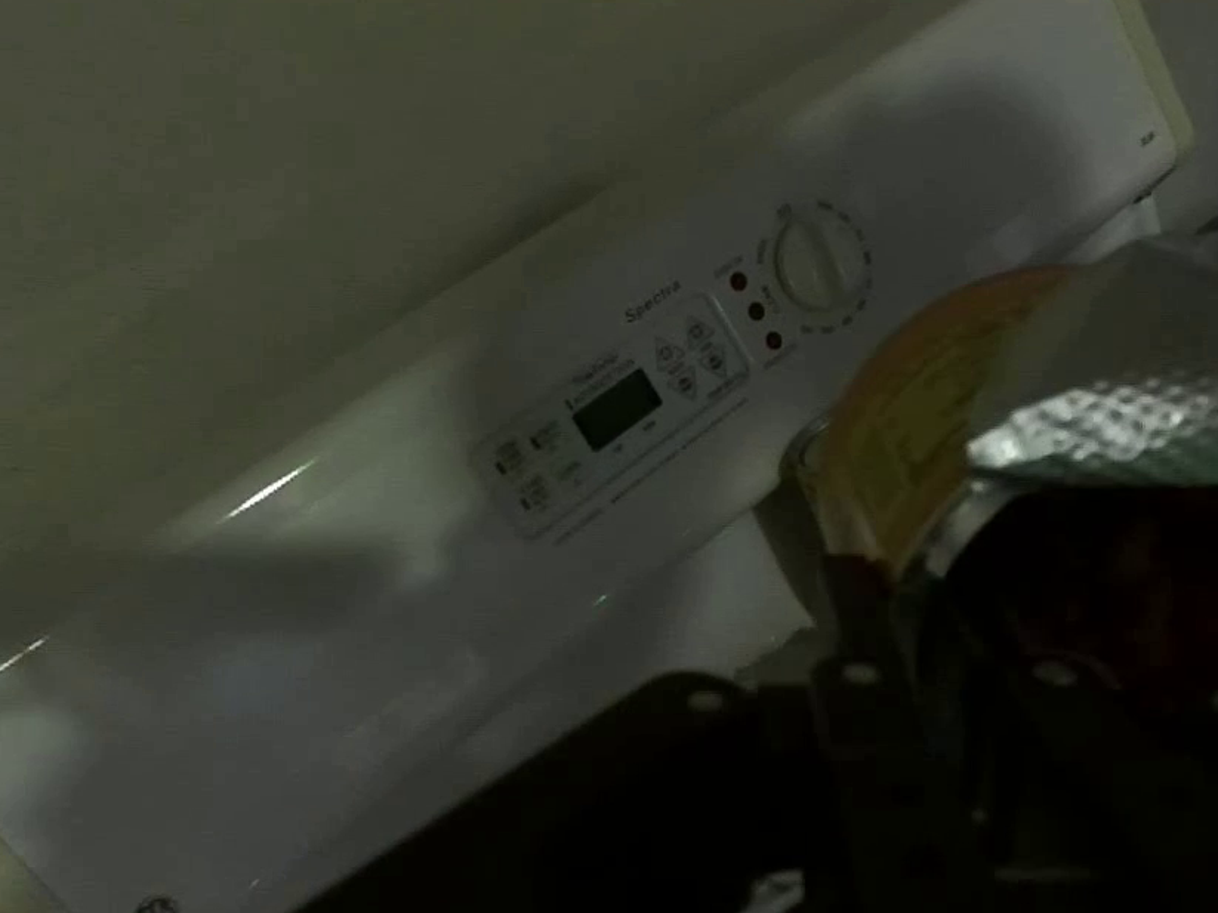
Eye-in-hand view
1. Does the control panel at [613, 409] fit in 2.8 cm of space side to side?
No
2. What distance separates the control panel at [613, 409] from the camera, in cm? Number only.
52.8
